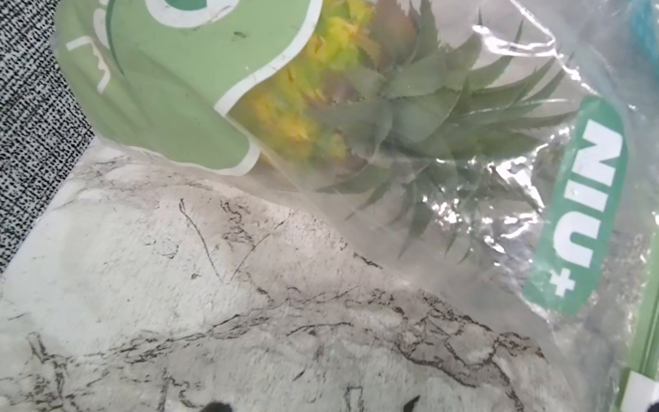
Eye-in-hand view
- Tell me the distance from the viewpoint to the surface at 396,293. Measure in inches. Reply in plain English.
- The surface at 396,293 lies at roughly 7.6 inches from the camera.
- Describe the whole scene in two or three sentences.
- A shiny, partly clear plastic bag with green printing and a pineapple picture lies on a pale surface with dark, marble-like veins. Dark grey woven material shows at the left edge, and a bit of something teal is visible in the top right corner.
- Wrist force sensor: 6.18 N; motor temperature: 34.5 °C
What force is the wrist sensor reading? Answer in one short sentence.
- The wrist force sensor reads 6.18 N.
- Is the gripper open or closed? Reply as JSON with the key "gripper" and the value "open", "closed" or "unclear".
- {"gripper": "open"}
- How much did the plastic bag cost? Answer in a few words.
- Can't tell from the photo.
